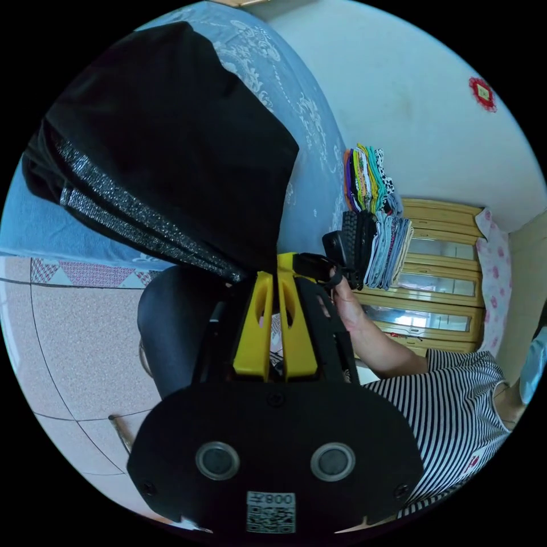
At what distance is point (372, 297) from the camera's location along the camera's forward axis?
2170 mm

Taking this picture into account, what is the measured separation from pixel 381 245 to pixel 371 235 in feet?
0.324

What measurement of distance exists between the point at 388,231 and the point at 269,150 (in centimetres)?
100.7

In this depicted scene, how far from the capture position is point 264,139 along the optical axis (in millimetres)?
255

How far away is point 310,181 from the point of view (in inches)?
21.89

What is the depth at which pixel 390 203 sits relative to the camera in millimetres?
1482

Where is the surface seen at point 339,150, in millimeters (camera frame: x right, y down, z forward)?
(523, -1048, 998)

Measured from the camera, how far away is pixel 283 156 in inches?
12.27

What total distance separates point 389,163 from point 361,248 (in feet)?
4.194

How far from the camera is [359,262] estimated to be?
101.9 centimetres

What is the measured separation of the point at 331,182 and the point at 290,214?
0.571 metres

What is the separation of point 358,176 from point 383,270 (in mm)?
760

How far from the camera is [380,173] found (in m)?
0.918

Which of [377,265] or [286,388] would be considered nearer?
[286,388]

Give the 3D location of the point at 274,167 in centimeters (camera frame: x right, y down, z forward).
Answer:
(-0.2, -23.8, 29.6)

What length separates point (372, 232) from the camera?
3.188ft

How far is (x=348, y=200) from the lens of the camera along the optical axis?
1157 millimetres

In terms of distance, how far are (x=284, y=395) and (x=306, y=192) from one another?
61.1 centimetres

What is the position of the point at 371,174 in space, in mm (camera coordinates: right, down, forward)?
(738, -803, 955)
